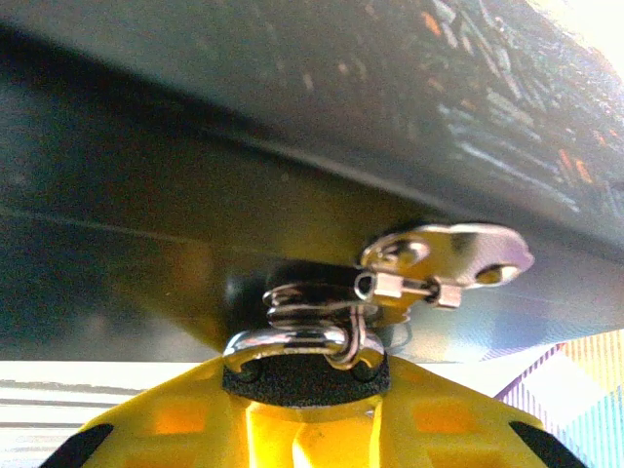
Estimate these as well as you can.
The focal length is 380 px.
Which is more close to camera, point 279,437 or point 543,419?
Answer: Point 279,437.
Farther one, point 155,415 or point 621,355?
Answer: The more distant is point 621,355.
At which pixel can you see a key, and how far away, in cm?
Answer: I'd need a view that shows the key, and this one doesn't.
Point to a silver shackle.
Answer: 288,341
